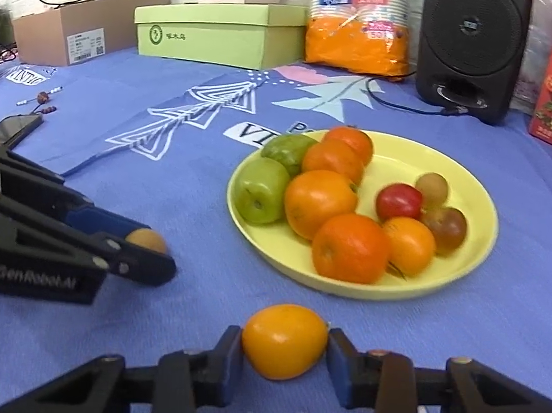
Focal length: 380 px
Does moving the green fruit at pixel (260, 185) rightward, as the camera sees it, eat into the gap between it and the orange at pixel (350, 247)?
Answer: yes
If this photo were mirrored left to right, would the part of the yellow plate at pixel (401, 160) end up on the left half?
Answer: yes
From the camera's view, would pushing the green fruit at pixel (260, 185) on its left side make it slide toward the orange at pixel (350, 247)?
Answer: yes
